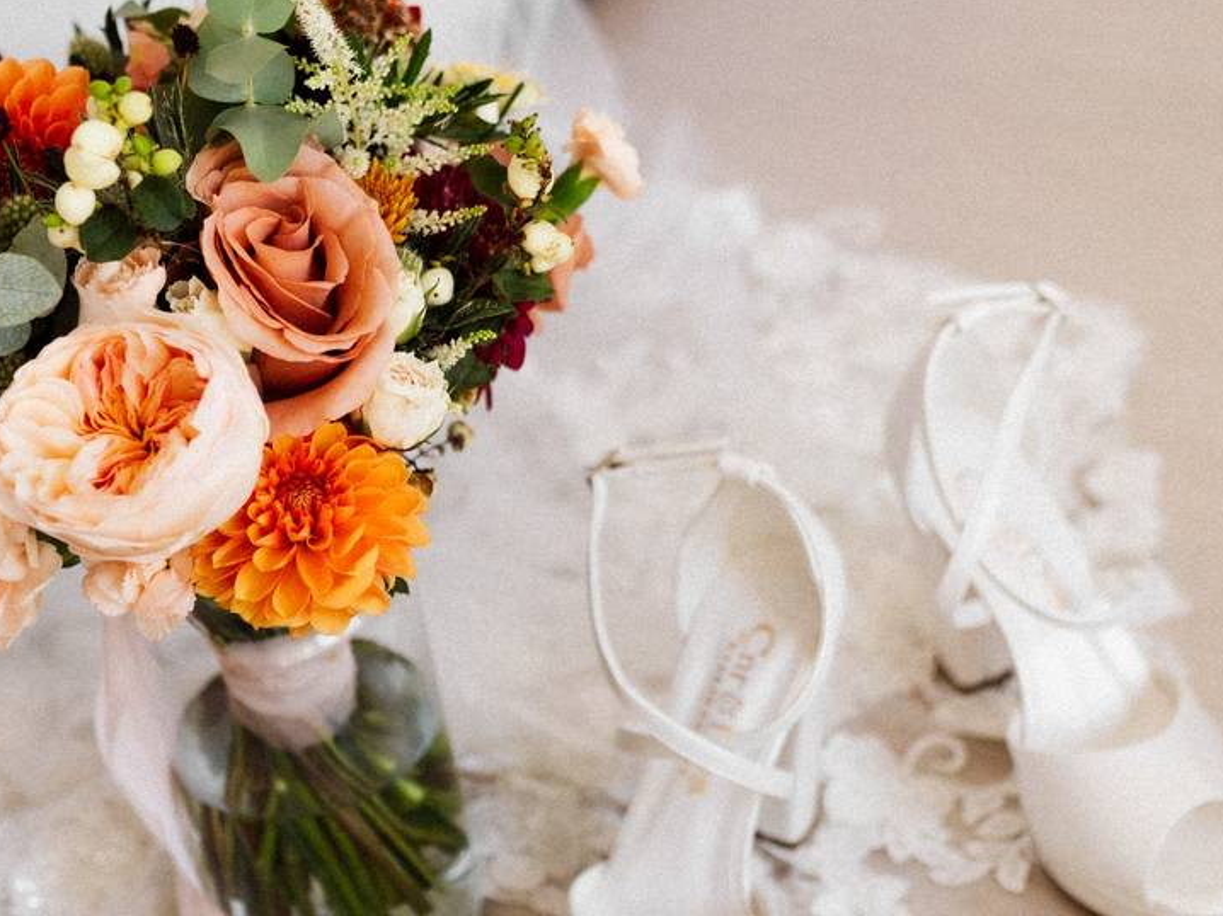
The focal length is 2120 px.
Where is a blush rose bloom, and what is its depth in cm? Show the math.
Position in the image: (300, 280)
Edge pixels: (232, 143), (344, 412)
Size in the image = √((344 − 232)² + (412 − 143)²) = 291 px
Actual size ≈ 9.2 cm
Distance = focal length × actual size ÷ size in the image = 2120 × 9.2 ÷ 291 = 67.0 cm
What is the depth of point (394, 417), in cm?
69.4
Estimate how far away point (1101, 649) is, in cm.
98.5
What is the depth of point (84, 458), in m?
0.64
